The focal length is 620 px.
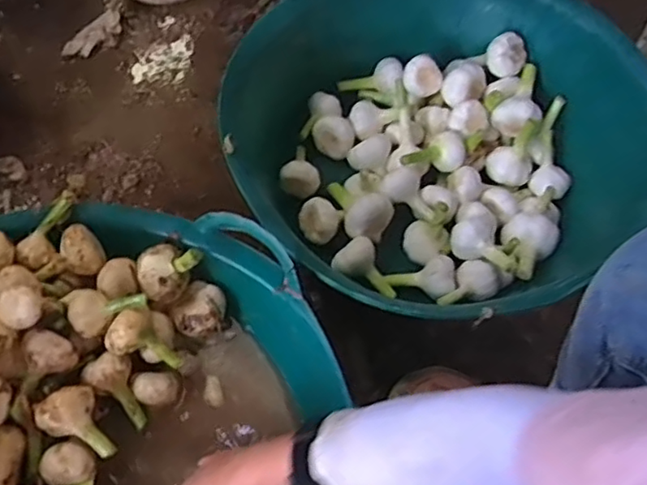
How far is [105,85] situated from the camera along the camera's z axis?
959 mm

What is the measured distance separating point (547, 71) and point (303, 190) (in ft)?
1.199

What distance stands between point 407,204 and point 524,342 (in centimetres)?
22.5

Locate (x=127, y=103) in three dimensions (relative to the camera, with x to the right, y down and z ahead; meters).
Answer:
(-0.311, -0.221, 0.957)

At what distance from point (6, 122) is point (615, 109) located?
2.895 feet

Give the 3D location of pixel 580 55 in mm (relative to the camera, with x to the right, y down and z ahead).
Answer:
(324, -238, 806)

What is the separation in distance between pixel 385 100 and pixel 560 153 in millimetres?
256

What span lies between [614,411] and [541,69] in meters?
0.665

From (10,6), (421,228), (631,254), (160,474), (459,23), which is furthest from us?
(10,6)

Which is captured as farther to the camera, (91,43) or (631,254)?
(91,43)

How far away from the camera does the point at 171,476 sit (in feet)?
2.042

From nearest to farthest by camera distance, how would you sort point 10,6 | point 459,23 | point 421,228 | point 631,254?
point 631,254, point 421,228, point 459,23, point 10,6

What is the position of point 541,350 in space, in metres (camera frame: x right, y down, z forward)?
(0.267, 0.133, 0.787)

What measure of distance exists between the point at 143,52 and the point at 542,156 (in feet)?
2.067

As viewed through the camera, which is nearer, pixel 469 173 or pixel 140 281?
pixel 140 281

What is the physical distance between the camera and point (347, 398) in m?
0.580

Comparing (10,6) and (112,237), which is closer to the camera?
(112,237)

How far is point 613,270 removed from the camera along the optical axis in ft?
1.369

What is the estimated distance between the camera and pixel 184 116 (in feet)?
3.057

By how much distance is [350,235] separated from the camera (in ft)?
2.683

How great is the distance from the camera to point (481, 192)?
844mm

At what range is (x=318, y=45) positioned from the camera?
2.926 ft

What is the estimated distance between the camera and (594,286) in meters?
0.431
